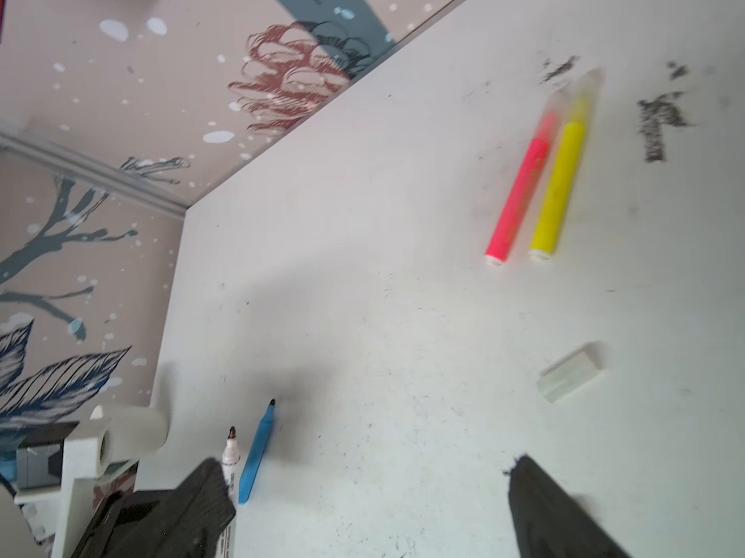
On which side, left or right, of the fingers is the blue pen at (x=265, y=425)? left
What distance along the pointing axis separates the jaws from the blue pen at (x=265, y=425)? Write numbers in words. nine inches
